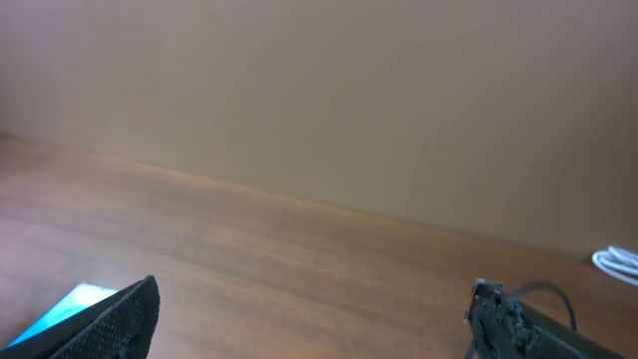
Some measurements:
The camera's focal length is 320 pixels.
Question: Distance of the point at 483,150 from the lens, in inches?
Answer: 19.7 in

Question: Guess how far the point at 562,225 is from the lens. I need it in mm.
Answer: 517 mm

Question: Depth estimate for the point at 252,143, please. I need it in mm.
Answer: 604 mm

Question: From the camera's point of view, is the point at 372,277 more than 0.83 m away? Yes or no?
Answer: no

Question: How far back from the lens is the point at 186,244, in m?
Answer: 0.473 m

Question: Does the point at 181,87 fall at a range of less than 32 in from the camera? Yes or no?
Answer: yes

